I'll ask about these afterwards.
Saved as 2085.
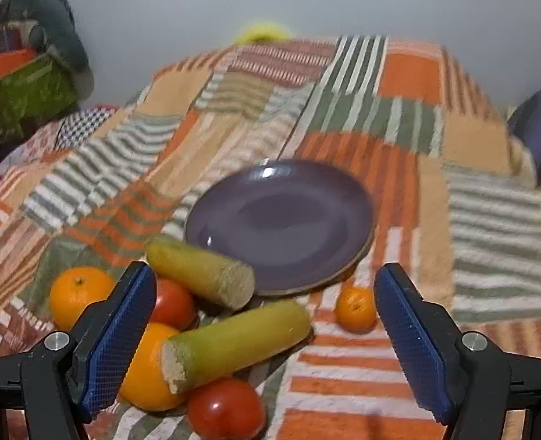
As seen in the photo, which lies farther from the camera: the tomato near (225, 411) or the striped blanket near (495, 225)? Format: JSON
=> {"value": "striped blanket"}
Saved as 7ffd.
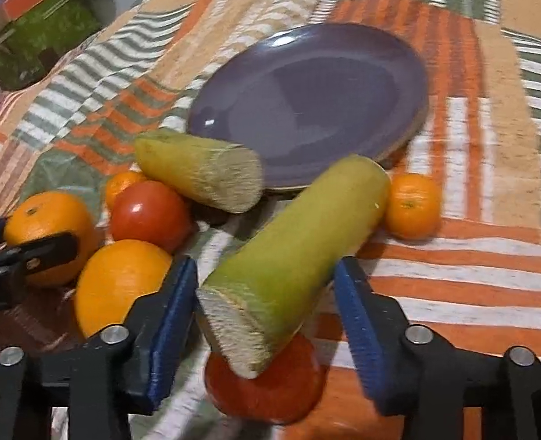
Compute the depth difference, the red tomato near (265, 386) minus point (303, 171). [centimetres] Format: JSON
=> {"value_cm": -9.7}
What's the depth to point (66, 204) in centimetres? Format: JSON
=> {"value_cm": 21.0}
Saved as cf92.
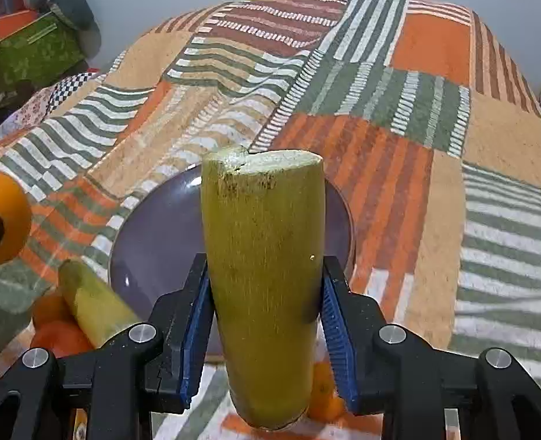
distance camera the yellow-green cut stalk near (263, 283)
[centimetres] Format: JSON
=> {"value_cm": 9.8}
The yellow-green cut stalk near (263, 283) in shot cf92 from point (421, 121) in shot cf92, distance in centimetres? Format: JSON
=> {"value_cm": 34.3}
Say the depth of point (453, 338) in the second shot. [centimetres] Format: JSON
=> {"value_cm": 13.8}
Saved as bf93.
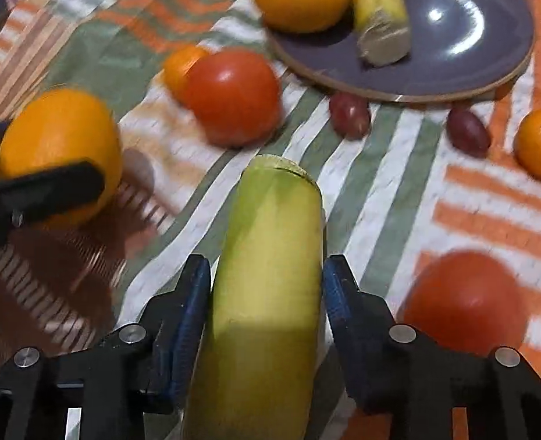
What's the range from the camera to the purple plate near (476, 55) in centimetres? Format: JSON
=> {"value_cm": 17.4}
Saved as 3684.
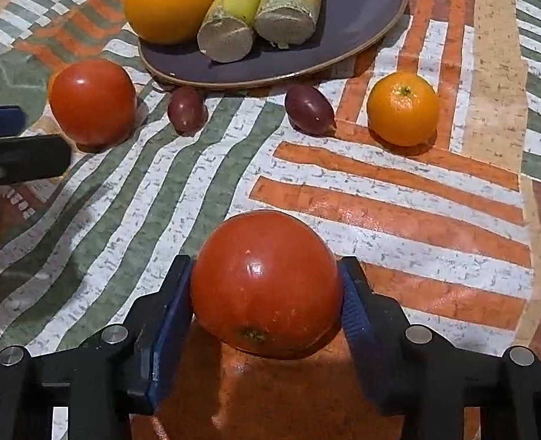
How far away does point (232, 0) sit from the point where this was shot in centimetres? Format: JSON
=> {"value_cm": 18.4}
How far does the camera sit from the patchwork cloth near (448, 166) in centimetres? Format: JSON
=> {"value_cm": 15.0}
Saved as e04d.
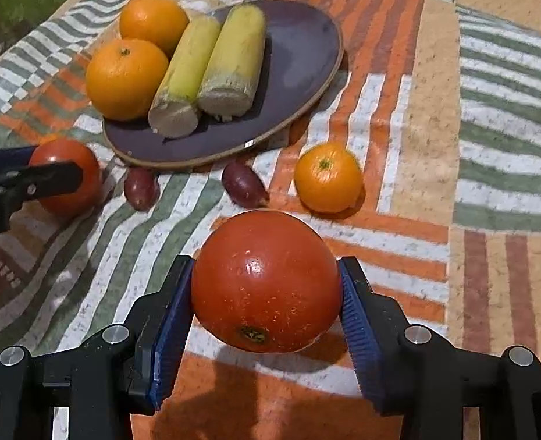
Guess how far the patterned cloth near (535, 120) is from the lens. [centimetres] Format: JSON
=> {"value_cm": 17.0}
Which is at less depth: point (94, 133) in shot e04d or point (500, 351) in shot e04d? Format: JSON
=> {"value": "point (500, 351) in shot e04d"}
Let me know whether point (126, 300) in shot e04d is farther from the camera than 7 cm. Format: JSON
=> {"value": true}
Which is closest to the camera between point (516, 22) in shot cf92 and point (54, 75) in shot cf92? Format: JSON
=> {"value": "point (516, 22) in shot cf92"}
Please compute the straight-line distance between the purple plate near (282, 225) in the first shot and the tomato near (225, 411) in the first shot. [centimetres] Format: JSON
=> {"value_cm": 21.4}
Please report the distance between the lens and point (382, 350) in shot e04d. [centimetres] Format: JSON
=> {"value_cm": 7.8}
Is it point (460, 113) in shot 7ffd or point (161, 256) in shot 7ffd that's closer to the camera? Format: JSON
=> {"value": "point (161, 256) in shot 7ffd"}
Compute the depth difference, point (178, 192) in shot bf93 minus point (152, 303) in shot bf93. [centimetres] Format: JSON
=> {"value_cm": 8.0}
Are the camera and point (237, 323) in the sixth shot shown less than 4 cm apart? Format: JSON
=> {"value": false}
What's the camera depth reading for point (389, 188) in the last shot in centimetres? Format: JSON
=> {"value_cm": 18.4}
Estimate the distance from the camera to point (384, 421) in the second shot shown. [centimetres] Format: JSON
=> {"value_cm": 12.7}
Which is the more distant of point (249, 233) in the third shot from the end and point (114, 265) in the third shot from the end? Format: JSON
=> {"value": "point (114, 265) in the third shot from the end"}
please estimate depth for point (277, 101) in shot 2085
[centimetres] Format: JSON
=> {"value_cm": 58.2}
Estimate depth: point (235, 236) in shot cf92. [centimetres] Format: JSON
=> {"value_cm": 9.5}
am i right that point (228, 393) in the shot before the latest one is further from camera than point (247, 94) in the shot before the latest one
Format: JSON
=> {"value": false}
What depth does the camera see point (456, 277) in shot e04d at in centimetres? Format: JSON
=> {"value_cm": 14.5}
